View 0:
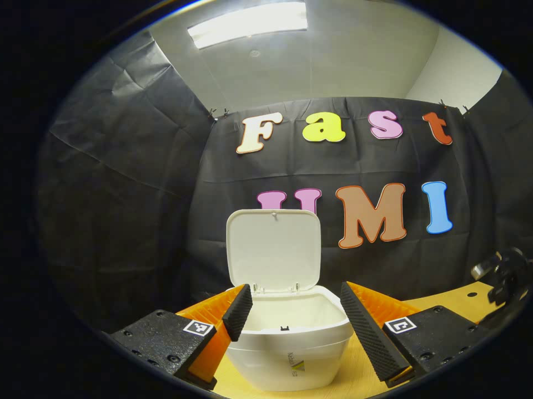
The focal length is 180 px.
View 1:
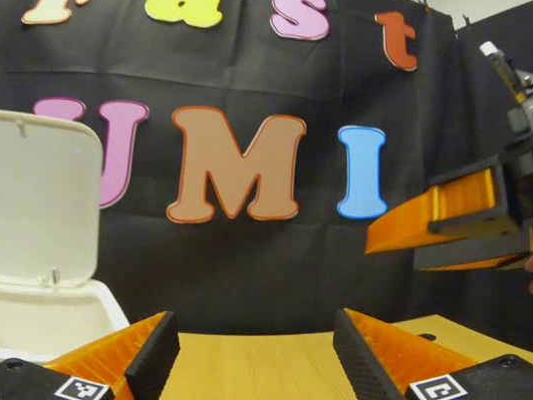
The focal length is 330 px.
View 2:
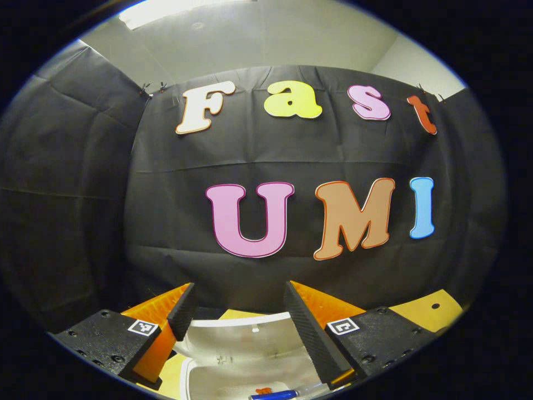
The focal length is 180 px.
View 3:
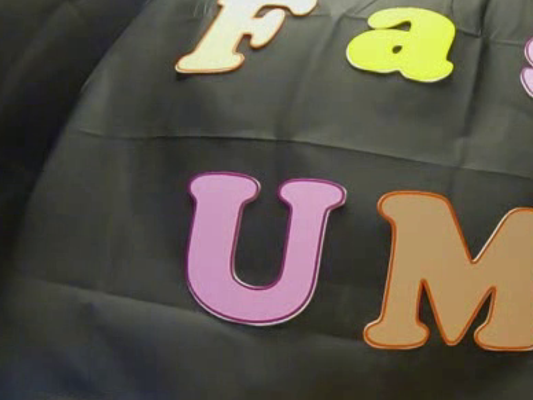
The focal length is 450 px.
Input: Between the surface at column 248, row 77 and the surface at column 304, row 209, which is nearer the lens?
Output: The surface at column 304, row 209
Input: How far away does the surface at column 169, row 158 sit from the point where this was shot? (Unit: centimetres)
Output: About 87.1 cm
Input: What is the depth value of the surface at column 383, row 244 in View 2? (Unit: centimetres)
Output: About 53.2 cm
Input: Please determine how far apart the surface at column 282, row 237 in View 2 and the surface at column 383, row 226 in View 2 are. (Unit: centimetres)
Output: About 37.8 cm
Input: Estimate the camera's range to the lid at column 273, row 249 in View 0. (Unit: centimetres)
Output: About 32.0 cm
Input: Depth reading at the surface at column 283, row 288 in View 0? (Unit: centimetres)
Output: About 31.3 cm
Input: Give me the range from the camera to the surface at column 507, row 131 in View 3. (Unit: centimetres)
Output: About 70.7 cm
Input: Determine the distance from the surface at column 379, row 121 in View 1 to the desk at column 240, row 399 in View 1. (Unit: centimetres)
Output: About 80.0 cm
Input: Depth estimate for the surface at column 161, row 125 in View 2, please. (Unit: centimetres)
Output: About 63.0 cm
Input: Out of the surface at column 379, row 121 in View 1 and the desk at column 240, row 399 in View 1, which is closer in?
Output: The desk at column 240, row 399 in View 1
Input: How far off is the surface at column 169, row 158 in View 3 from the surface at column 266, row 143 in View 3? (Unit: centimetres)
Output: About 20.5 cm
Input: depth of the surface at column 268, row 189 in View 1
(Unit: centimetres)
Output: About 73.6 cm
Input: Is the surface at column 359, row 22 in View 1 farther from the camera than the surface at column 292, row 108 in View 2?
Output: Yes
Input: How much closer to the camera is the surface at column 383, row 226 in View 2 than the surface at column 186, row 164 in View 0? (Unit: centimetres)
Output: 34.0 cm
